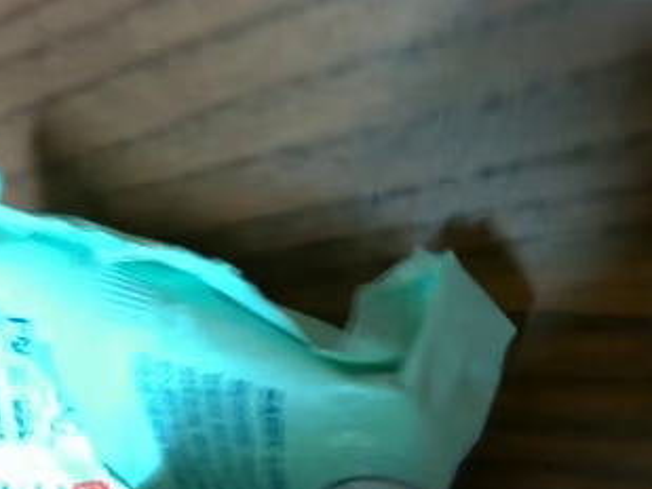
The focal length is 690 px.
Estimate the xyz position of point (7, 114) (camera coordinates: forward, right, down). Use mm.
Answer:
(107, -50, -20)

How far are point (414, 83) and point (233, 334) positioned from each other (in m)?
0.037

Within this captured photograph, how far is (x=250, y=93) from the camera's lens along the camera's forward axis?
0.304 ft

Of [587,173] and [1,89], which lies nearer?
[587,173]

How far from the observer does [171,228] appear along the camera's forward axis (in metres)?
0.101

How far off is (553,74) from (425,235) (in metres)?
0.024

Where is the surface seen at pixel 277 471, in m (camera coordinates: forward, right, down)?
(0.079, -0.006, 0.027)

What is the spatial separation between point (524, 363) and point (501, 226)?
1.8 centimetres

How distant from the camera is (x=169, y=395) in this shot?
0.265ft

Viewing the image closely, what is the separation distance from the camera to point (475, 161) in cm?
8.4

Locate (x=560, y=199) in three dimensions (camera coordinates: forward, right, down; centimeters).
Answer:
(8.2, 2.7, -0.5)

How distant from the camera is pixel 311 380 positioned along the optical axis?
0.250 ft

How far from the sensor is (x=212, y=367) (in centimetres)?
7.8

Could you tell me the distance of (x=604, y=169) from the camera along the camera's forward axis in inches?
3.13

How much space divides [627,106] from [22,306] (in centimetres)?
7.7

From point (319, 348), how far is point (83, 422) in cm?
3.5

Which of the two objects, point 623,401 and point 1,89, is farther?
point 1,89

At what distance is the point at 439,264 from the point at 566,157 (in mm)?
19

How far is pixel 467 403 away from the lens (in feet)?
0.274

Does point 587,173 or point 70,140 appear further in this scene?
point 70,140

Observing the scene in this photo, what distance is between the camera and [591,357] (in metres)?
0.084
